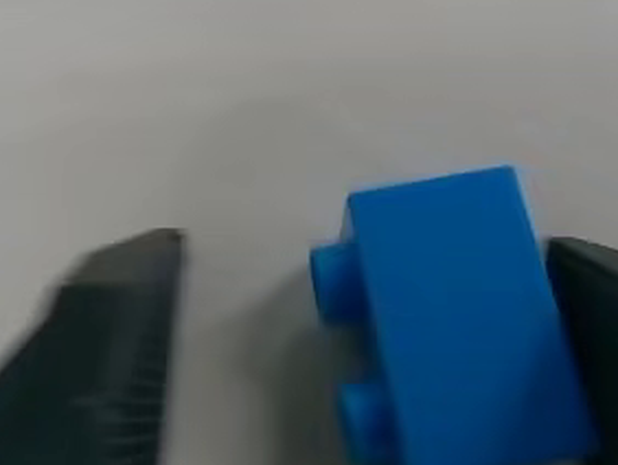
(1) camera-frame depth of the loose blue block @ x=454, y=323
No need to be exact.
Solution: 9 centimeters or so.
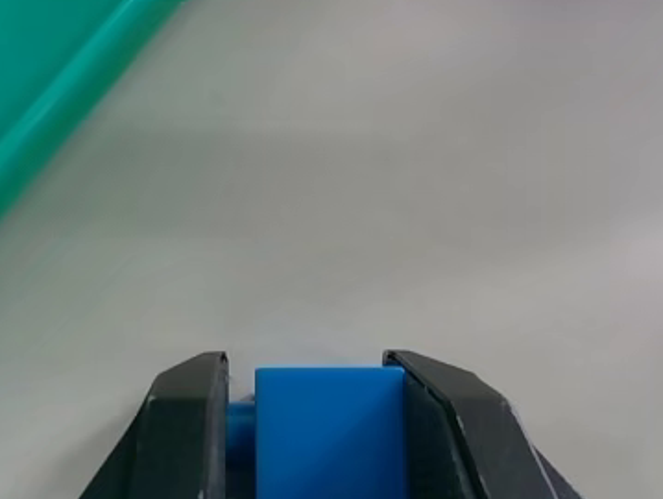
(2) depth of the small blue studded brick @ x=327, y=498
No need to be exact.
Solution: 8 centimeters or so.
